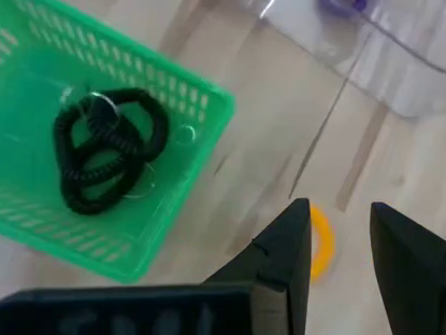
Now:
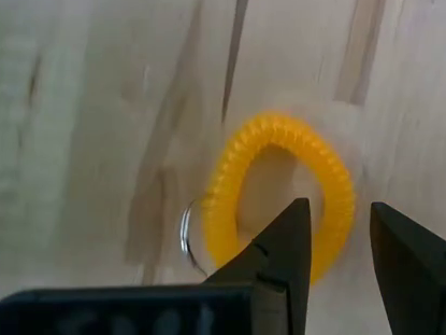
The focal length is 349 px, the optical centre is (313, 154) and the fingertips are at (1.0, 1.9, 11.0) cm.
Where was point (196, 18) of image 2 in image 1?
[287, 161]
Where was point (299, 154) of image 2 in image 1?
[318, 226]
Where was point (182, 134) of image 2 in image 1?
[269, 203]
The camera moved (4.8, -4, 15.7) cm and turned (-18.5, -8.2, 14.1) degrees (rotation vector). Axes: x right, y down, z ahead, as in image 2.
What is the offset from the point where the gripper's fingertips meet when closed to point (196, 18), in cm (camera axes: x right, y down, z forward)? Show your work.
In image 1: (287, 161)
Lens distortion: small
With the camera's turn undone = (287, 161) rotated by (18.5, 8.2, -14.1) degrees = (325, 46)
Disparity in x = 325 - 196 = 129 px
Pixels from centre = 325 - 313 = 12 px
Depth = (focal length * move right - pixels from centre * move ahead) / disparity = (349 * 4.8 - 12 * 15.7) / 129 = (1675.2 - 188.4) / 129 = 1486.8 / 129 = 11.5 cm
Right of the camera = (x - centre x) * depth / focal length = (196 - 313) * 11.5 / 349 = -3.9 cm
Down from the camera = (y - centre y) * depth / focal length = (18 - 154) * 11.5 / 349 = -4.5 cm
From the fingertips = (right, down, depth) - fingertips = (-3.9, -4.5, 11.5) - (1.0, 1.9, 11.0) = (-4.9, -6.4, 0.5) cm
Would closing now pinch that exact spot? no
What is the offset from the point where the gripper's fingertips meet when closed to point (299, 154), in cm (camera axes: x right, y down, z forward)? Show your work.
In image 1: (318, 226)
Lens distortion: small
With the camera's turn undone = (318, 226) rotated by (18.5, 8.2, -14.1) degrees = (372, 104)
Disparity in x = 372 - 299 = 73 px
Pixels from centre = 372 - 313 = 59 px
Depth = (focal length * move right - pixels from centre * move ahead) / disparity = (349 * 4.8 - 59 * 15.7) / 73 = (1675.2 - 926.3) / 73 = 748.9 / 73 = 10.3 cm
Right of the camera = (x - centre x) * depth / focal length = (299 - 313) * 10.3 / 349 = -0.4 cm
Down from the camera = (y - centre y) * depth / focal length = (154 - 154) * 10.3 / 349 = 0.0 cm
From the fingertips = (right, down, depth) - fingertips = (-0.4, 0.0, 10.3) - (1.0, 1.9, 11.0) = (-1.4, -1.9, -0.7) cm
Would closing now pinch that exact spot? no
